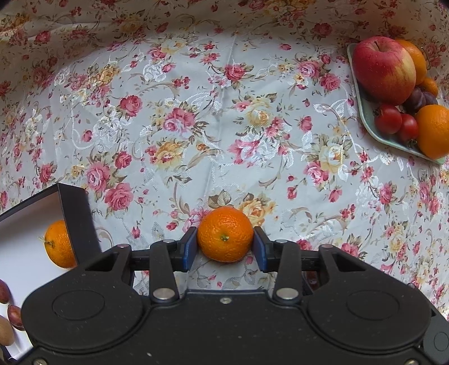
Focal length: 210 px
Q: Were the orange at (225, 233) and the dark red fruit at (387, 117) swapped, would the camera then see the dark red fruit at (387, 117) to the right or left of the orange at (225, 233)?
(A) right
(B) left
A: (B)
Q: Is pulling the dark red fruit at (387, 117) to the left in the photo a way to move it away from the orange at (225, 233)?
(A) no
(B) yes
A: (A)
